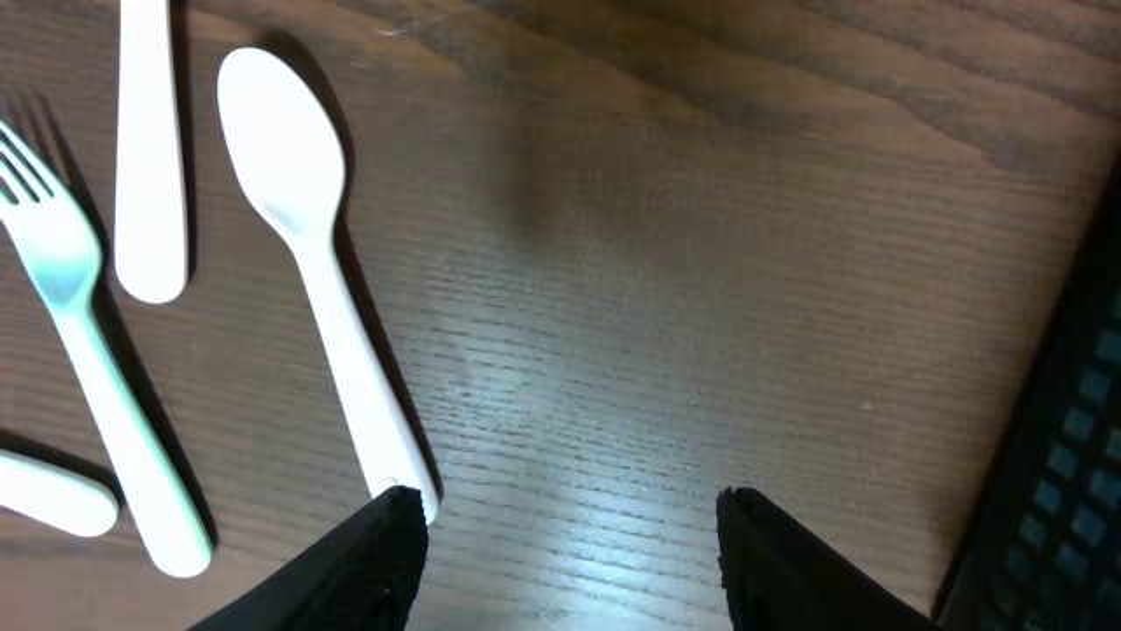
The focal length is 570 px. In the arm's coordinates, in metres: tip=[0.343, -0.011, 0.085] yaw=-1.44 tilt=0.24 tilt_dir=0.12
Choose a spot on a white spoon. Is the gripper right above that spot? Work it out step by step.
White spoon: at (282, 139)
Going straight down, the gripper lands at: (561, 355)
Offset right in the image ≈ -0.083 m
Offset up in the image ≈ 0.068 m
Image right, in the arm's axes = (cos(yaw), sin(yaw)) = (cos(-1.44), sin(-1.44)) = (0.130, -0.991)
Image up, in the arm's axes = (-sin(yaw), cos(yaw)) = (0.991, 0.130)
Move = offset right × image right + offset up × image up = -0.083 × (0.130, -0.991) + 0.068 × (0.991, 0.130) = (0.057, 0.091) m
Target = tip + move = (0.343, -0.011) + (0.057, 0.091) = (0.400, 0.080) m
Distance to move = √(0.057² + 0.091²) = 0.107 m
Lined up (within 0.02 m)? 0.107 ≥ 0.02, so no
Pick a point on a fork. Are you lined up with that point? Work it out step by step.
Fork: at (44, 219)
Going straight down, the gripper lands at: (561, 355)
Offset right in the image ≈ -0.163 m
Offset up in the image ≈ 0.044 m
Image right, in the arm's axes = (cos(yaw), sin(yaw)) = (cos(-1.44), sin(-1.44)) = (0.130, -0.991)
Image up, in the arm's axes = (-sin(yaw), cos(yaw)) = (0.991, 0.130)
Move = offset right × image right + offset up × image up = -0.163 × (0.130, -0.991) + 0.044 × (0.991, 0.130) = (0.022, 0.167) m
Target = tip + move = (0.343, -0.011) + (0.022, 0.167) = (0.365, 0.156) m
Distance to move = √(0.022² + 0.167²) = 0.168 m
Lined up (within 0.02 m)? 0.168 ≥ 0.02, so no
